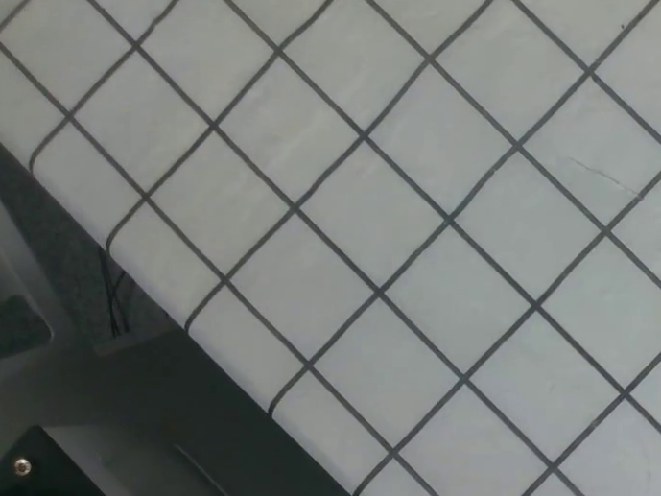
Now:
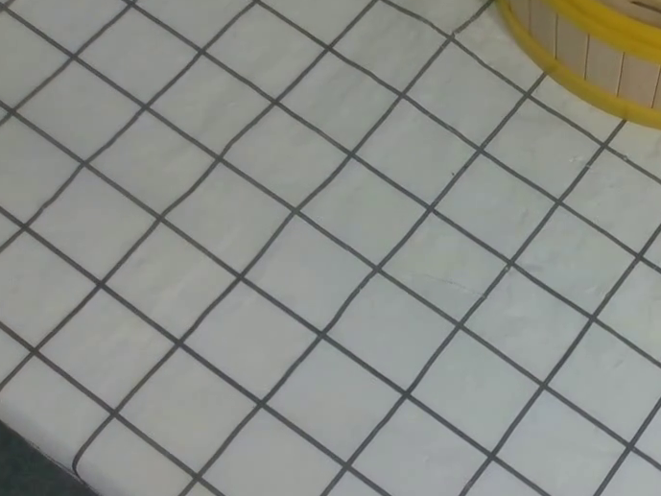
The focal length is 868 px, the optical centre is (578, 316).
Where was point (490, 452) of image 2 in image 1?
[624, 389]
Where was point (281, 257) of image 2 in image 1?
[410, 117]
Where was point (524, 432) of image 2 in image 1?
out of view
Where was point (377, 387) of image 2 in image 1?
[505, 292]
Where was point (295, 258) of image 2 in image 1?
[425, 120]
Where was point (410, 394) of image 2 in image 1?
[540, 306]
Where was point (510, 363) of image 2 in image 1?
[660, 286]
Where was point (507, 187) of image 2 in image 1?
out of view
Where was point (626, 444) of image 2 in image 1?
out of view
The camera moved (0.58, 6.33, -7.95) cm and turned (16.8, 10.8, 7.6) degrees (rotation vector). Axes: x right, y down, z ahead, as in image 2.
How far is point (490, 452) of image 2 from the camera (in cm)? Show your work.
In image 1: (624, 389)
Lens distortion: small
Without the rotation = (624, 389) rotated by (-16.8, -10.8, -7.6) degrees = (484, 665)
Shift in y = 665 - 452 = 213 px
Pixels from centre = 665 - 316 = 349 px
Depth = (focal length · move down - pixels from centre · move ahead) / shift = (868 · 6.33 - 349 · (-7.95)) / 213 = (5494.44 - (-2774.55)) / 213 = 8268.99 / 213 = 38.8 cm
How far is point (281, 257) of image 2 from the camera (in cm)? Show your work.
In image 1: (410, 117)
Lens distortion: small
Without the rotation = (410, 117) rotated by (-16.8, -10.8, -7.6) degrees = (227, 407)
Shift in y = 407 - 257 = 150 px
Pixels from centre = 407 - 316 = 91 px
Depth = (focal length · move down - pixels from centre · move ahead) / shift = (868 · 6.33 - 91 · (-7.95)) / 150 = (5494.44 - (-723.45)) / 150 = 6217.89 / 150 = 41.5 cm
